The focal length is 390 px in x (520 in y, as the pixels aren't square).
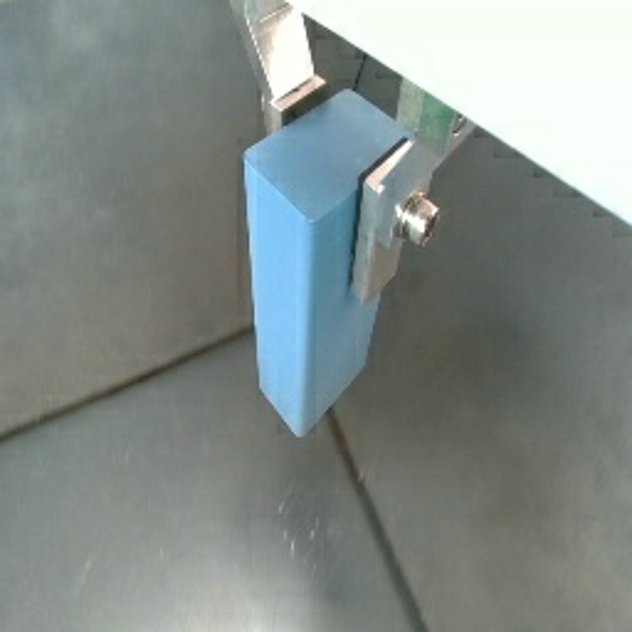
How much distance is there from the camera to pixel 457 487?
0.21 meters

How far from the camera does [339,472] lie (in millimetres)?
268

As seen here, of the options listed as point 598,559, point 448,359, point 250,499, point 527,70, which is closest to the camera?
point 527,70

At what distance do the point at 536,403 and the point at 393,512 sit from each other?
9.4cm

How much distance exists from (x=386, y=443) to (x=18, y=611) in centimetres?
23.2

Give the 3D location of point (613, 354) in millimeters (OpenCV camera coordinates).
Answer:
(145, 13, 182)

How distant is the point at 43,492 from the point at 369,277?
25.6 centimetres

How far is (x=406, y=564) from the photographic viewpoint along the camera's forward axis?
0.740 feet

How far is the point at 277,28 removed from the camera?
0.12 m

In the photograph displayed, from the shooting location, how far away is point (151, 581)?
0.766 ft

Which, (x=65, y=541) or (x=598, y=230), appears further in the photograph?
(x=65, y=541)

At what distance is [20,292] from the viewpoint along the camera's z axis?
265 mm

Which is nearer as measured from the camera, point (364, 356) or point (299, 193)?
point (299, 193)

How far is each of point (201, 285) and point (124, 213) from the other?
0.07 m

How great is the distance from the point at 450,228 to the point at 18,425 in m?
0.32

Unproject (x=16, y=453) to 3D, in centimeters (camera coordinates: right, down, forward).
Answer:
(-20.8, 7.2, 27.2)

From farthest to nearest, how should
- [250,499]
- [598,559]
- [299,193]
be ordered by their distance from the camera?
[250,499] → [598,559] → [299,193]

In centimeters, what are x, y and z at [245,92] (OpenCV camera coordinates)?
(-4.9, -13.1, 29.8)

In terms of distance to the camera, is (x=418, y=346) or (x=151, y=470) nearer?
(x=418, y=346)

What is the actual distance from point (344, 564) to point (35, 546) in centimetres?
19.5

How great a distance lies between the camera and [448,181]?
252 millimetres

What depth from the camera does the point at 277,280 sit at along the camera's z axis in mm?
140

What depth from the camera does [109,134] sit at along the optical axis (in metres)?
0.27
